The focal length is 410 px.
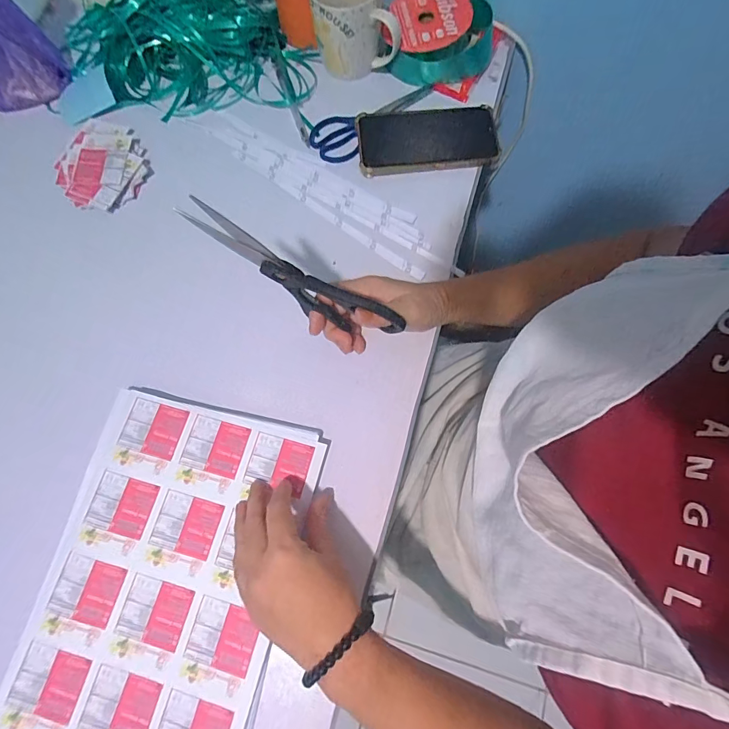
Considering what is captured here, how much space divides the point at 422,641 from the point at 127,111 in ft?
2.659

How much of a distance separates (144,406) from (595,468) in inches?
15.53

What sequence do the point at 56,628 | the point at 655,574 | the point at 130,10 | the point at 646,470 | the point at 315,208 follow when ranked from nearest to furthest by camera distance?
the point at 655,574
the point at 646,470
the point at 56,628
the point at 315,208
the point at 130,10

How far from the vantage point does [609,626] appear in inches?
7.52

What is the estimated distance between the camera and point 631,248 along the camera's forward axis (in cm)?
36.3

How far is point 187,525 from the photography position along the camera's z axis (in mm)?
383

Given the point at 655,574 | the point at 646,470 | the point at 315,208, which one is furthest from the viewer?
the point at 315,208

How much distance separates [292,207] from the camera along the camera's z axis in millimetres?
488

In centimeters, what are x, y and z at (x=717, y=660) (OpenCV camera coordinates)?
(14.3, 12.0, 16.7)

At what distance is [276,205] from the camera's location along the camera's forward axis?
490 mm

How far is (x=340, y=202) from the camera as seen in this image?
1.603 feet

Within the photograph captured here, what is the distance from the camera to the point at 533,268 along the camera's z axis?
1.293ft

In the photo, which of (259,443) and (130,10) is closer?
(259,443)

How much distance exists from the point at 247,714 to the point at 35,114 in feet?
2.443

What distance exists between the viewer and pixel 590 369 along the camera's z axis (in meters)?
0.242

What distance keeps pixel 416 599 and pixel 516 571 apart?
1.326ft

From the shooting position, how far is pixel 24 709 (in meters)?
0.344

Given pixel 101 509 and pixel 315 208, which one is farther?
pixel 315 208

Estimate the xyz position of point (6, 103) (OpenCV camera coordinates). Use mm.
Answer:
(-479, -348, 550)

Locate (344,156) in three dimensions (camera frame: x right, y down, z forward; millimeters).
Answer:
(-24, -257, 507)

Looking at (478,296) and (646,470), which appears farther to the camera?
(478,296)

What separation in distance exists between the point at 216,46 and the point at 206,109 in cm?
8.4

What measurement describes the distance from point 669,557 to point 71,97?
78.8cm
